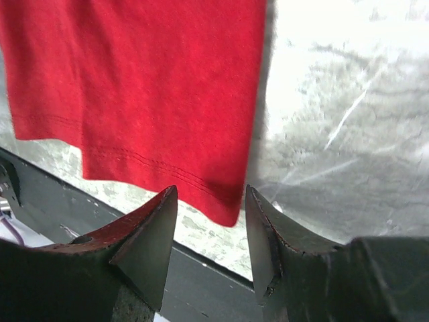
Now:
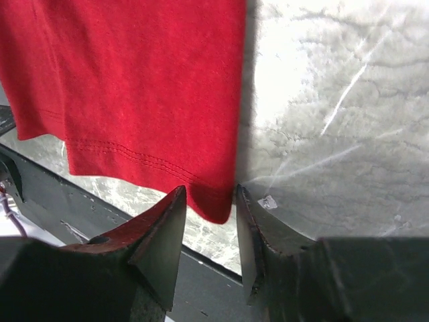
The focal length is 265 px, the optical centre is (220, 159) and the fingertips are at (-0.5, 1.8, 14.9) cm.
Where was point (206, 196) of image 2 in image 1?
[216, 200]
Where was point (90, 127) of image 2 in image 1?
[106, 134]
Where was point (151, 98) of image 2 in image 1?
[169, 110]
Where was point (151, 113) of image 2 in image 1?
[168, 124]
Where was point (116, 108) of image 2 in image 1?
[133, 118]
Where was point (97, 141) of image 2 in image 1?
[111, 148]
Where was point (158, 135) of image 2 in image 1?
[173, 144]
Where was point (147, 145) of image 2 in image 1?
[161, 153]
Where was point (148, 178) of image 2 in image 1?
[159, 184]
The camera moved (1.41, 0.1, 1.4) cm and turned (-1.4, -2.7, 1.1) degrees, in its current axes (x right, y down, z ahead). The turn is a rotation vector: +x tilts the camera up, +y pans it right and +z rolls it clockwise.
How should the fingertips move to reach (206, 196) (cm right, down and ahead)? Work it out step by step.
Match in image 1: (216, 200)
Lens distortion: small
Corrected for the turn = (216, 200) rotated by (1.4, 2.7, -1.1) degrees = (229, 193)
Disparity in x = 229 - 206 = 23 px
Pixels from centre = 229 - 220 = 9 px
Depth = (focal length · move right - pixels from centre · move ahead) / disparity = (265 · 1.41 - 9 · 1.4) / 23 = (373.65 - 12.6) / 23 = 361.05 / 23 = 15.7 cm
Right of the camera = (x - centre x) · depth / focal length = (206 - 220) · 15.7 / 265 = -0.8 cm
Down from the camera = (y - centre y) · depth / focal length = (196 - 159) · 15.7 / 265 = 2.2 cm
From the fingertips = (right, down, depth) - fingertips = (-0.8, 2.2, 15.7) - (-0.5, 1.8, 14.9) = (-0.3, 0.4, 0.8) cm
If I closed now, would that point be between the fingertips? yes
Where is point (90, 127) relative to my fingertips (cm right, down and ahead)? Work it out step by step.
Match in image 1: (106, 134)
Lens distortion: small
Corrected for the turn = (106, 134) rotated by (1.4, 2.7, -1.1) degrees = (120, 130)
Disparity in x = 120 - 90 = 30 px
Pixels from centre = 120 - 220 = -100 px
Depth = (focal length · move right - pixels from centre · move ahead) / disparity = (265 · 1.41 - (-100) · 1.4) / 30 = (373.65 - (-140)) / 30 = 513.65 / 30 = 17.1 cm
Right of the camera = (x - centre x) · depth / focal length = (90 - 220) · 17.1 / 265 = -8.4 cm
Down from the camera = (y - centre y) · depth / focal length = (127 - 159) · 17.1 / 265 = -2.1 cm
From the fingertips = (right, down, depth) - fingertips = (-8.4, -2.1, 17.1) - (-0.5, 1.8, 14.9) = (-7.9, -3.9, 2.2) cm
If I closed now, would that point be between the fingertips? no
